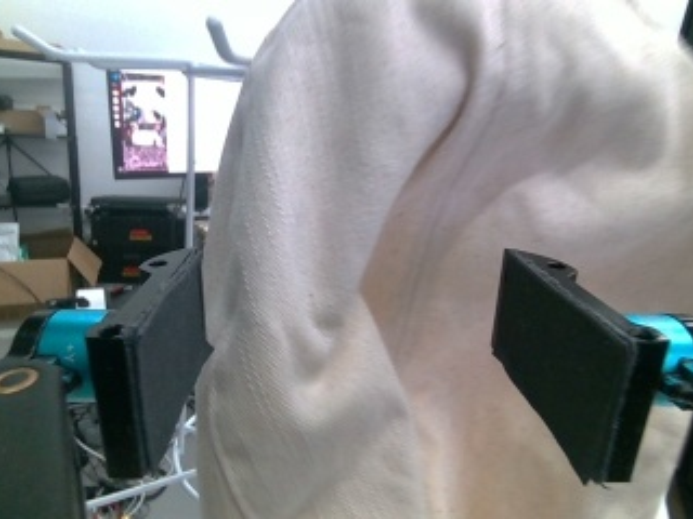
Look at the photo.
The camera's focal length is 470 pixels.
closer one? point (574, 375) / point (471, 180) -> Point (574, 375).
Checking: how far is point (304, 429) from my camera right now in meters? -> 0.111 metres.
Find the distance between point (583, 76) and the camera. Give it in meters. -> 0.135 metres.
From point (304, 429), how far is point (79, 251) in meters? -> 2.531 metres.
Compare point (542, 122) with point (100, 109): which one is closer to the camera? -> Point (542, 122).
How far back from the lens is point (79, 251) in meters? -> 2.256 metres.
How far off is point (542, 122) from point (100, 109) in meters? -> 2.837 metres.
